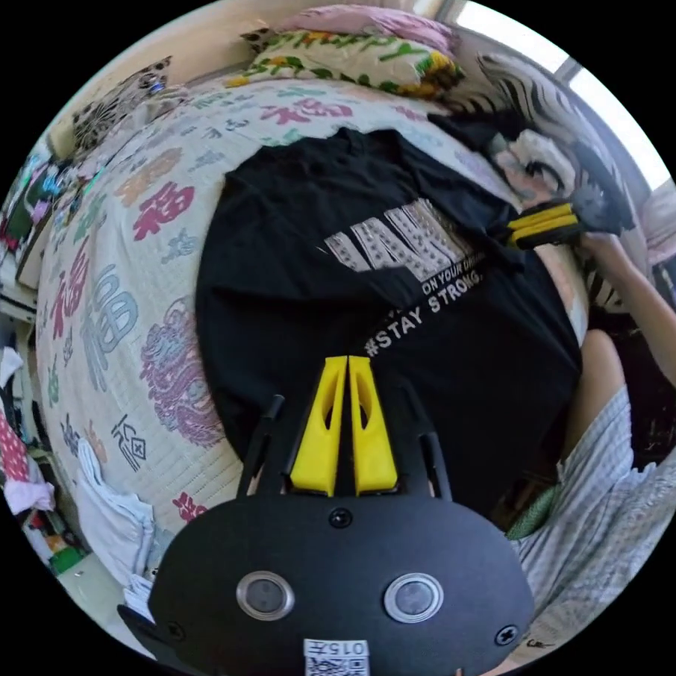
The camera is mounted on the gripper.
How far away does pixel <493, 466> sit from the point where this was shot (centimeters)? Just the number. 21.8
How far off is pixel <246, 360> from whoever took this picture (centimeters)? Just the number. 21.0
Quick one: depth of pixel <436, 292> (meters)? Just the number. 0.236
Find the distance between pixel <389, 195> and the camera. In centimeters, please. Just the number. 26.2
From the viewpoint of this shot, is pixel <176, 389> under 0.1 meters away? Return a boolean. false
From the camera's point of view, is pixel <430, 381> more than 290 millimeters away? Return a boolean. false
